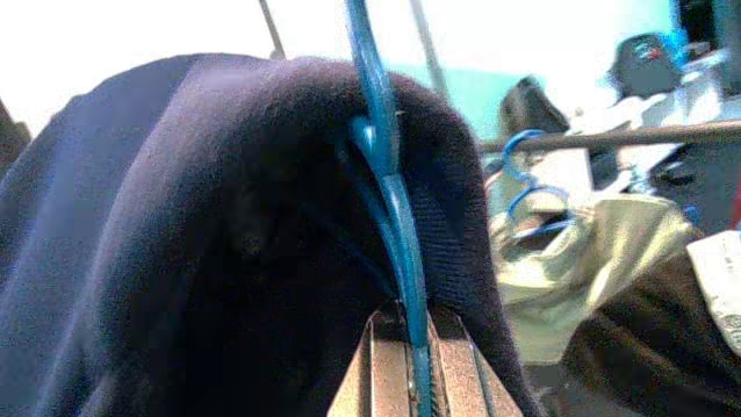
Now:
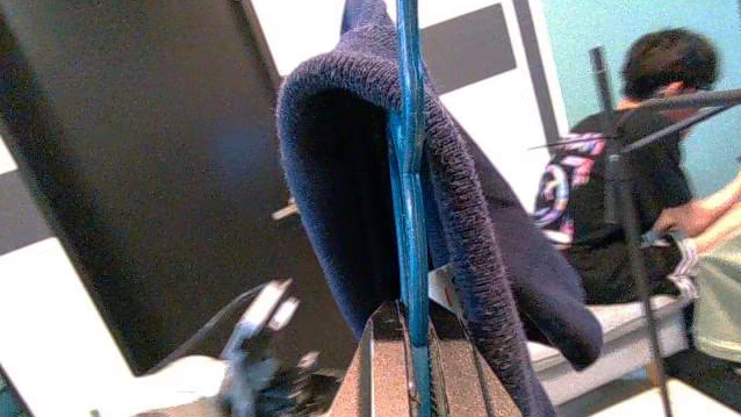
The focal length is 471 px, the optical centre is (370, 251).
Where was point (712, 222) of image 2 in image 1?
hidden
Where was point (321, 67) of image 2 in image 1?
moved
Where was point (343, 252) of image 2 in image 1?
moved
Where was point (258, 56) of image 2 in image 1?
out of view
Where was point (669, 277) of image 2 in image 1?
hidden
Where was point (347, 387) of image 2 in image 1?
on the gripper
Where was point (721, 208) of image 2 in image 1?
hidden
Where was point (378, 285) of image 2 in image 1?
moved
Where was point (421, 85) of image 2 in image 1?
moved
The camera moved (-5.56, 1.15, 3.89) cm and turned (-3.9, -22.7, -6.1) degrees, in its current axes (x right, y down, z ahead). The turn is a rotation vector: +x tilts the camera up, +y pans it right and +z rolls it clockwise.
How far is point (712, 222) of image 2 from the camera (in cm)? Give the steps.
Match in image 1: hidden, so can't triangulate
Depth by eye ≈ 101.5 cm
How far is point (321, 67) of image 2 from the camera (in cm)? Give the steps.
Match in image 1: it moved, so can't triangulate
Depth by eye ≈ 9.7 cm
